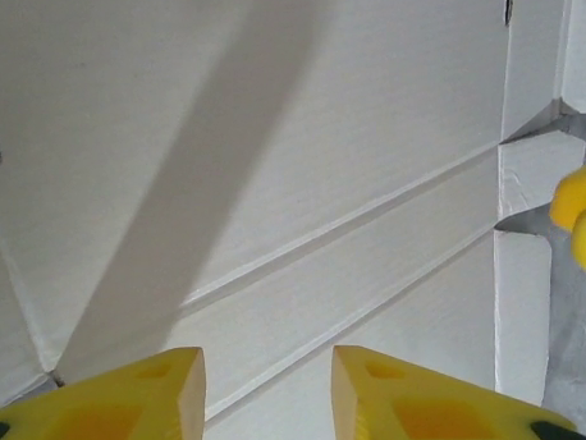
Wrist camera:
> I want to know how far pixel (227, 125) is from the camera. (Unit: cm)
About 13 centimetres.
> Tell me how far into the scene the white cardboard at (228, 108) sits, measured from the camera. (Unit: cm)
Around 13 centimetres.
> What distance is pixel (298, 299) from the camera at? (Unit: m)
That's 0.16 metres.
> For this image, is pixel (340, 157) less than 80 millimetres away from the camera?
No.
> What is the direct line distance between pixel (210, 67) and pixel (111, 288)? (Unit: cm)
Close to 6 centimetres.
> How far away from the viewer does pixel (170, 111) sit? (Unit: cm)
Roughly 12 centimetres.
